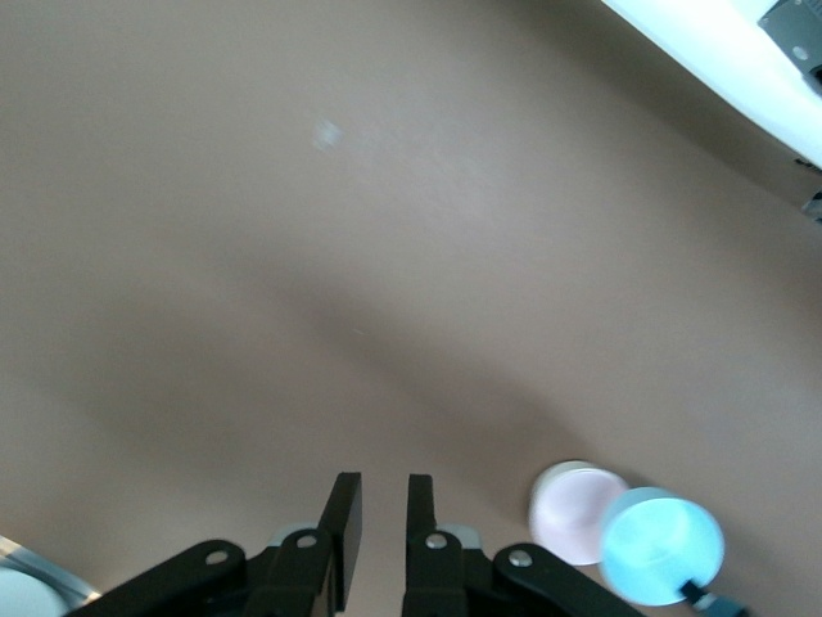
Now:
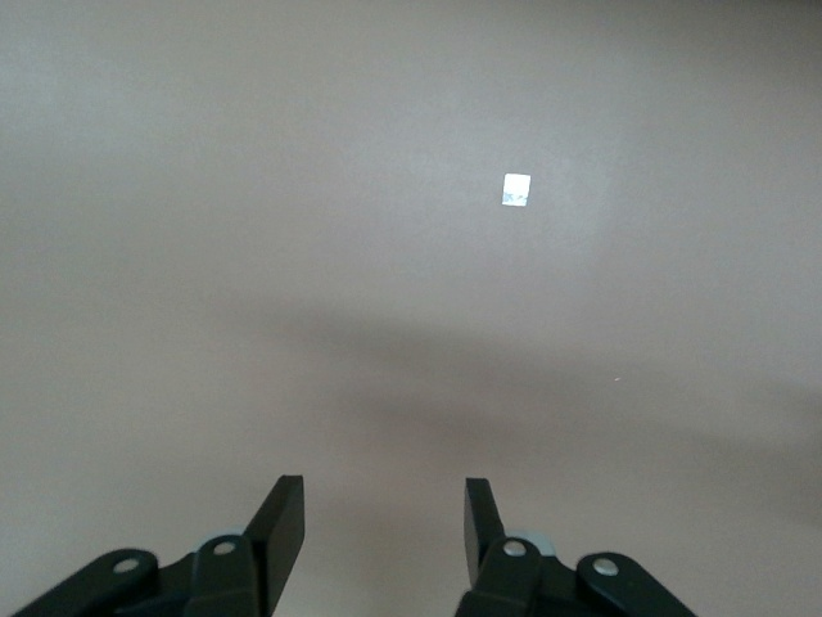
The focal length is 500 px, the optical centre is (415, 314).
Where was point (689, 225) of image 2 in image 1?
[451, 220]
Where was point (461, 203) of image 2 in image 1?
[266, 129]
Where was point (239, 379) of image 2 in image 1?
[8, 220]
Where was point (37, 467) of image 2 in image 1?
out of view
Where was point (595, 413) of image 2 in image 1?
[330, 355]
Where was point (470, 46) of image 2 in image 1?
out of view
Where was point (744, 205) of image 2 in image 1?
[500, 219]
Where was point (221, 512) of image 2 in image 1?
out of view
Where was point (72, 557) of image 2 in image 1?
out of view
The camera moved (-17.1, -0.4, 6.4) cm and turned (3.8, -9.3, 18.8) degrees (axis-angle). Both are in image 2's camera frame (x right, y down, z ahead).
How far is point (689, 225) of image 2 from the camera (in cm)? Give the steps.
Match in image 1: (451, 220)
Lens distortion: small
With the camera's turn undone = (451, 220) rotated by (-3.8, 9.3, -18.8) degrees = (504, 232)
Disparity in x = 504 - 689 = -185 px
Pixels from centre = 504 - 415 = 89 px
Depth = (focal length × move right - pixels from centre × move ahead) / disparity = (500 × (-17.1) - 89 × 6.4) / (-185) = (-8550 - 569.6) / (-185) = -9119.6 / (-185) = 49.3 cm
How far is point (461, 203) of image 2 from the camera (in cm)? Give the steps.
Match in image 1: (266, 129)
Lens distortion: small
With the camera's turn undone = (266, 129) rotated by (-3.8, 9.3, -18.8) degrees = (309, 213)
Disparity in x = 309 - 461 = -152 px
Pixels from centre = 309 - 415 = -106 px
Depth = (focal length × move right - pixels from centre × move ahead) / disparity = (500 × (-17.1) - (-106) × 6.4) / (-152) = (-8550 - (-678.4)) / (-152) = -7871.6 / (-152) = 51.8 cm
